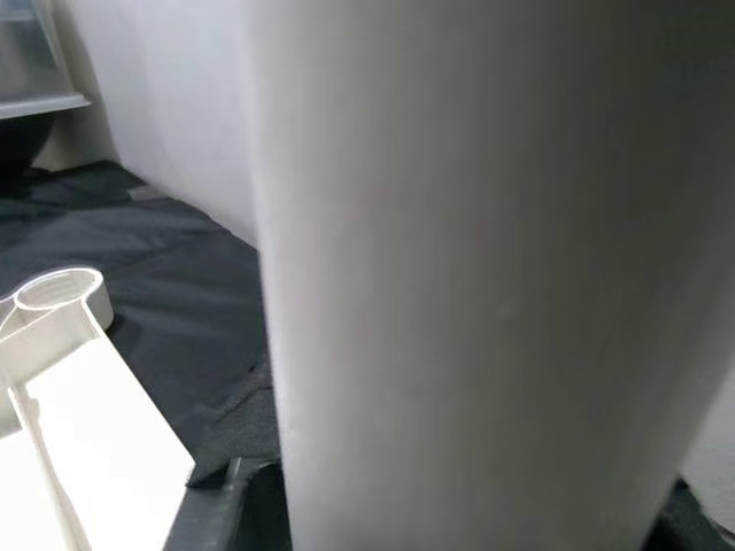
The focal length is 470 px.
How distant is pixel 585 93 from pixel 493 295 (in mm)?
19

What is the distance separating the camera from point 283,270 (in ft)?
0.177

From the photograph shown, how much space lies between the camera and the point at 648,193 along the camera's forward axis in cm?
4.1

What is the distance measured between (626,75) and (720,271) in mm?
22

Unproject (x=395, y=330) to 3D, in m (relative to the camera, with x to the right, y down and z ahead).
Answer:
(0.003, 0.006, 0.049)

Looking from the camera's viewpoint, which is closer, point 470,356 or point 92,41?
point 470,356

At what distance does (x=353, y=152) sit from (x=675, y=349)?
38mm

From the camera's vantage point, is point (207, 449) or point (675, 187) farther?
point (207, 449)

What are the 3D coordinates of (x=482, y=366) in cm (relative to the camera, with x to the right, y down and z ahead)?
(1.2, 1.0, 4.8)

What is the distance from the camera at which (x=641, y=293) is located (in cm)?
4.4

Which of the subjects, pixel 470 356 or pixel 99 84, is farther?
pixel 99 84

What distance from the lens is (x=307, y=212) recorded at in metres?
0.048

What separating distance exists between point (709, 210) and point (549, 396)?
23 mm

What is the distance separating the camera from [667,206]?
0.041m

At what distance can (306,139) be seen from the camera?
45 mm

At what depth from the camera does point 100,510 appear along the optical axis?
0.710 ft

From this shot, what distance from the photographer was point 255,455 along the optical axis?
6.4cm

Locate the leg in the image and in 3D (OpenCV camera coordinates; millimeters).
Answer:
[459, 264], at (9, -1, 45)
